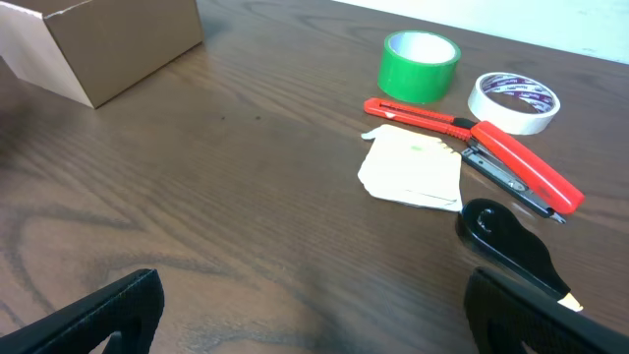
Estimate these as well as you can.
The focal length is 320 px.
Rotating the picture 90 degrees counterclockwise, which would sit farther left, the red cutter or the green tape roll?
the green tape roll
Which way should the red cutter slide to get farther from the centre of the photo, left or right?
right
